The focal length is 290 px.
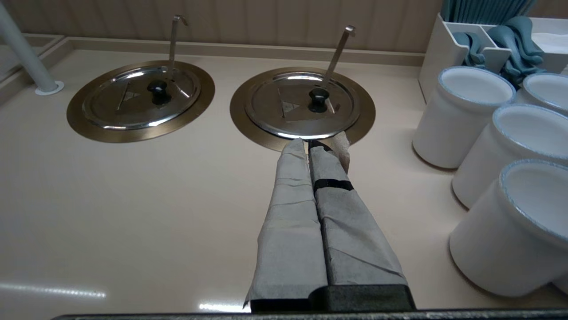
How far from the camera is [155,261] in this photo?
364mm

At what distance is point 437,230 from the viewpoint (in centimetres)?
39.7

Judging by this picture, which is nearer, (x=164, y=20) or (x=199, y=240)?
(x=199, y=240)

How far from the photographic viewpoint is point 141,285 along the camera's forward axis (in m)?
0.345

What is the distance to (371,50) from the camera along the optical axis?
0.710m

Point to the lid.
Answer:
(293,111)

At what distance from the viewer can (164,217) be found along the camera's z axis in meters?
0.406

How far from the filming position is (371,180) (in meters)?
0.455

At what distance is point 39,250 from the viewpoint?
0.372 meters

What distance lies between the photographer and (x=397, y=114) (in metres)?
0.569

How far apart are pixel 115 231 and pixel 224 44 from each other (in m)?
0.519

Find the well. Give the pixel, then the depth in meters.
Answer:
(355, 134), 0.524 meters

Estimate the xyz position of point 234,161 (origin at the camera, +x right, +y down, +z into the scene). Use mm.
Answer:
(-87, 0, 477)

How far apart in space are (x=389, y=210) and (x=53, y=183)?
1.693 ft

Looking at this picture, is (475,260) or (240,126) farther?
(240,126)

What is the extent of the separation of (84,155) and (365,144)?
486 mm

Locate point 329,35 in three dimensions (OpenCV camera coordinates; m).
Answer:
(0.105, -0.307, 0.699)

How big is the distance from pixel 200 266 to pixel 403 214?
0.944ft

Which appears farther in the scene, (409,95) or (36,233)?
(409,95)
